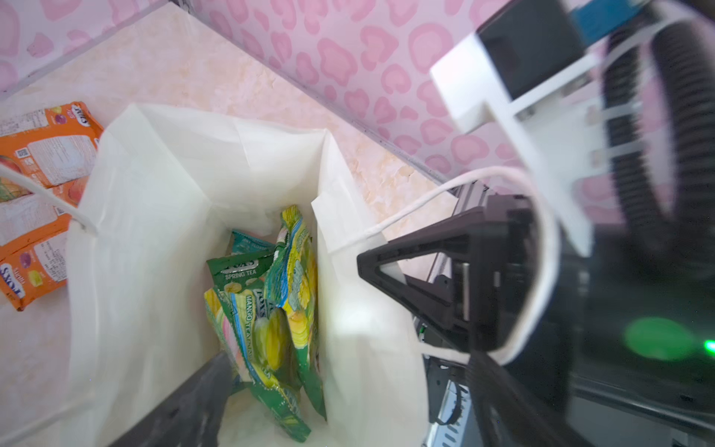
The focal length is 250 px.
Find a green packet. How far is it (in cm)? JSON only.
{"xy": [261, 329], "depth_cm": 21.9}
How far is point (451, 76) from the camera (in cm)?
10.2
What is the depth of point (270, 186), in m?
0.217
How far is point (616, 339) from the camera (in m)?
0.089
